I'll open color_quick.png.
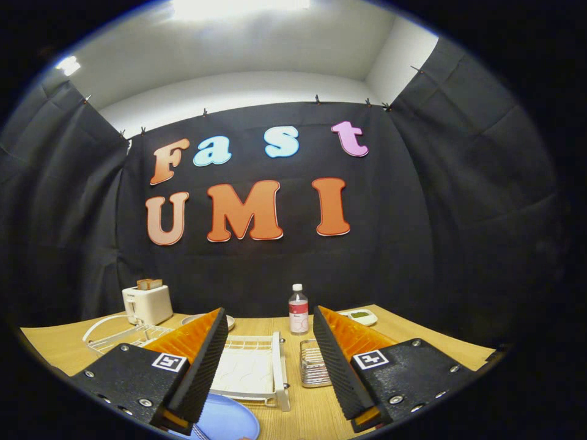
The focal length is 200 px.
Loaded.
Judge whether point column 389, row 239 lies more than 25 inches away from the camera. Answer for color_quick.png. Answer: Yep
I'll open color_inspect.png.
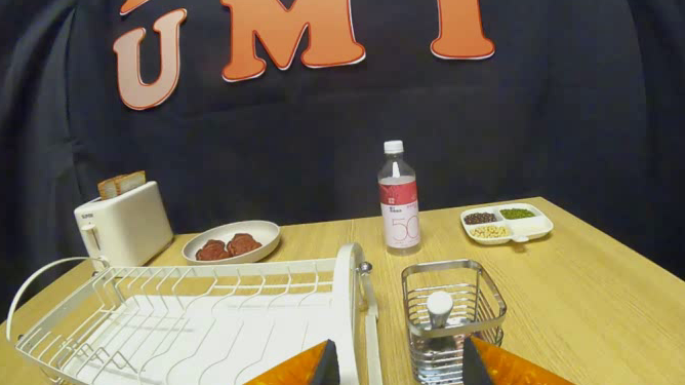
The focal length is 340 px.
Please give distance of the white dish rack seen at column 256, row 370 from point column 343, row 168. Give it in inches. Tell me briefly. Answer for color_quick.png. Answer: approx 38.2 inches
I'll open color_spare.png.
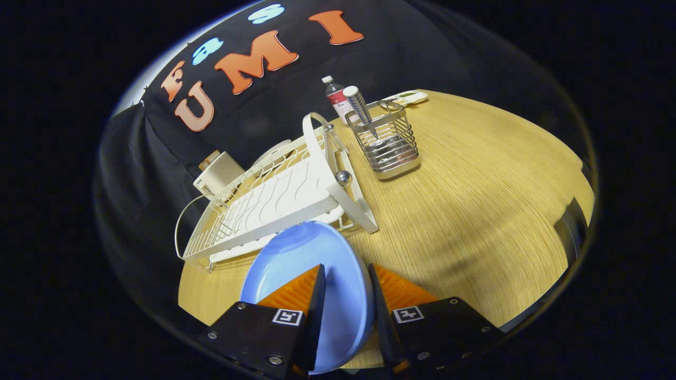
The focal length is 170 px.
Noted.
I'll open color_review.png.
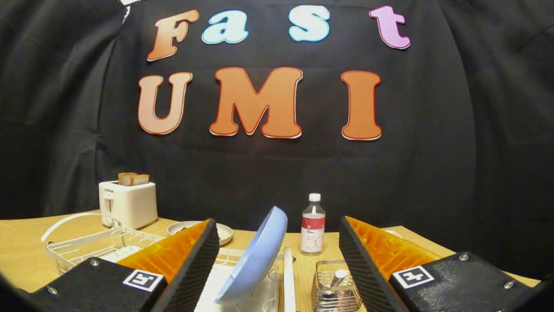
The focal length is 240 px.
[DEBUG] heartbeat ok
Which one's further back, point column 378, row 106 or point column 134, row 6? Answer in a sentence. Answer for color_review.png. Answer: Point column 134, row 6 sits farther back.
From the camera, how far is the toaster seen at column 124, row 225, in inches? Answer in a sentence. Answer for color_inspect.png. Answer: The depth is 20.9 inches.
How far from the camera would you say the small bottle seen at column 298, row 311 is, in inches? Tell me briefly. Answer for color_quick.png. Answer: Depth: 20.6 inches.
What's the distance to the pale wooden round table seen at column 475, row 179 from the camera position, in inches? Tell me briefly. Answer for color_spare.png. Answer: Around 6.4 inches.
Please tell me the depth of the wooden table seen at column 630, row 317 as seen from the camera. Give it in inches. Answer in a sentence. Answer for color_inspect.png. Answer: Its depth is about 9.0 inches.
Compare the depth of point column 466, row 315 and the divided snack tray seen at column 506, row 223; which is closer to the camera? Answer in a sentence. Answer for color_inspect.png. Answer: It looks like point column 466, row 315 is nearer.
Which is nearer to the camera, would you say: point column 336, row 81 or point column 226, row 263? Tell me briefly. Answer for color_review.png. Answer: Point column 226, row 263.
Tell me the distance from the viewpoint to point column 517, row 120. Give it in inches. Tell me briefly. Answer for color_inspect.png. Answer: About 27.1 inches.
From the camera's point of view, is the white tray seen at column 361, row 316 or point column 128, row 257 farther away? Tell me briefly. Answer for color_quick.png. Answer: Looks like point column 128, row 257.
